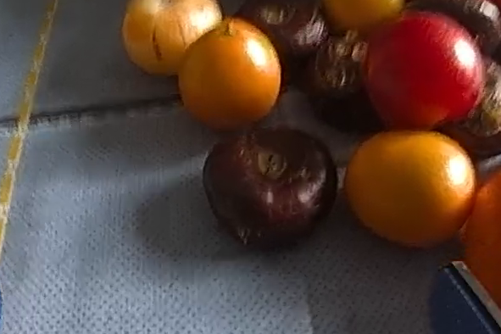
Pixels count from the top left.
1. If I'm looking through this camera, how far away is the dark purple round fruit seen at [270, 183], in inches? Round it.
6
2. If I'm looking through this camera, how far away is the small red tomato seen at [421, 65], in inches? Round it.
6
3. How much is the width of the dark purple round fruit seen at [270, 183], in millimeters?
40
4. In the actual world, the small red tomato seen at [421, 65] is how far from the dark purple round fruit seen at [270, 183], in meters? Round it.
0.06
